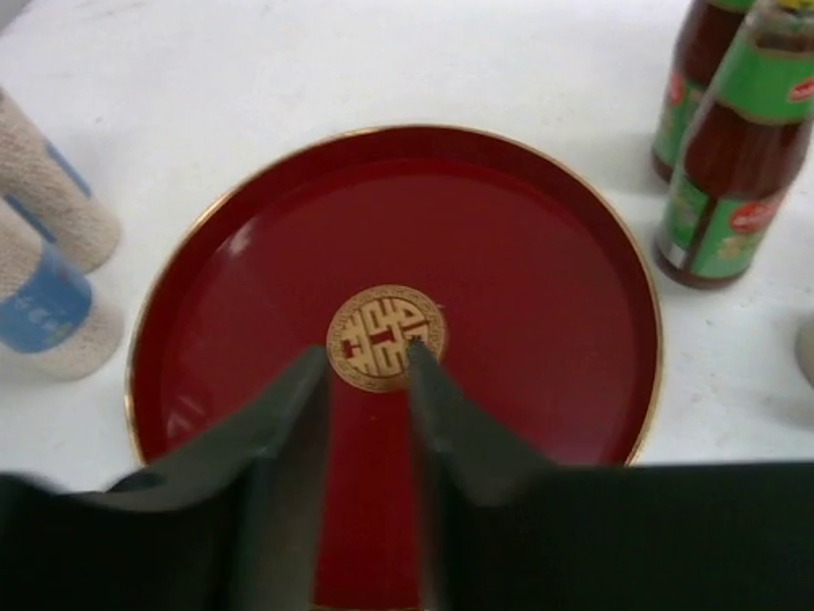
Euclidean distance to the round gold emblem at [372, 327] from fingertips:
9.3 inches
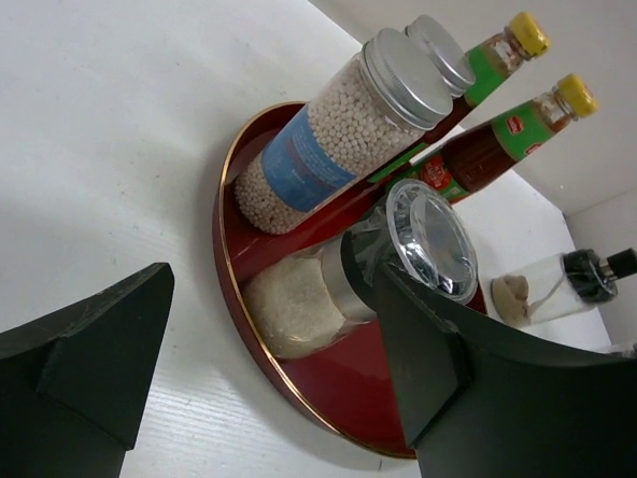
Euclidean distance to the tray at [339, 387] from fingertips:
6.9 inches
